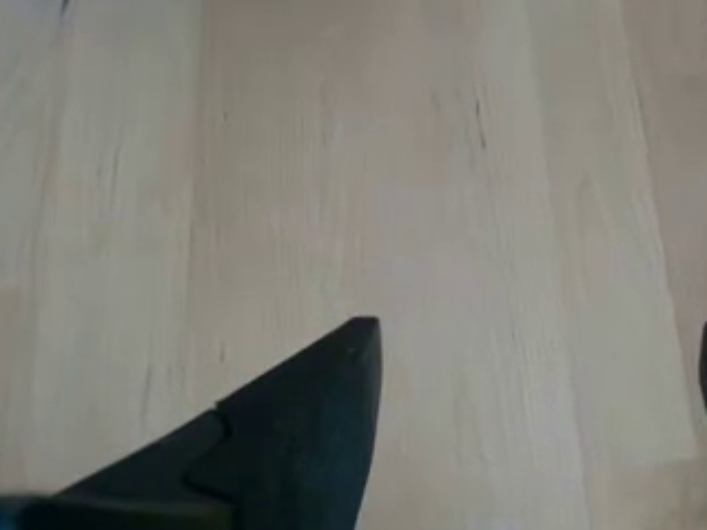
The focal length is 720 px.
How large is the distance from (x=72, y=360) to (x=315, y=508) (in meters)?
0.20

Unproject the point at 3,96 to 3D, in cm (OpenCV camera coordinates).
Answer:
(-12.8, -6.3, 29.1)

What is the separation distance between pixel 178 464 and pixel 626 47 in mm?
306

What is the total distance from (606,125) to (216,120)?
0.16 metres

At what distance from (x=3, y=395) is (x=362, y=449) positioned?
199 millimetres

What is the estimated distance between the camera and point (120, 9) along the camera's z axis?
0.997 feet

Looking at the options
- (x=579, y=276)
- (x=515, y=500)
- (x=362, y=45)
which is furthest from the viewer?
(x=362, y=45)

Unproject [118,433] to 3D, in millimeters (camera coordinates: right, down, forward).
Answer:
(-76, 55, 258)

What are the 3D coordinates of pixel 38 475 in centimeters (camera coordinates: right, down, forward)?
(-9.8, 6.7, 25.3)

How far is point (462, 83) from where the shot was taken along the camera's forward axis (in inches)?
11.91

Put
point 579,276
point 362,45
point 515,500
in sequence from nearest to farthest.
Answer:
point 515,500 → point 579,276 → point 362,45

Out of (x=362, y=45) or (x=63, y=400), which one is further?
(x=362, y=45)

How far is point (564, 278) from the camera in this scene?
0.915 ft

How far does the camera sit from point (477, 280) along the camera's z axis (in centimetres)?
27.7

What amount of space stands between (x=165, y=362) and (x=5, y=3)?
0.16 metres

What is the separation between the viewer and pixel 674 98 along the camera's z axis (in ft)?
1.00

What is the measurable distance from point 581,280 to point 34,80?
224 mm

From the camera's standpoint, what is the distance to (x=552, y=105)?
301 mm

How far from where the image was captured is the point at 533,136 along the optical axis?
0.30 m

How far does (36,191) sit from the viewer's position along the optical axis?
28.0cm

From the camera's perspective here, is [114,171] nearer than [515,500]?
No

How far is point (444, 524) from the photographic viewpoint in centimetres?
25.2
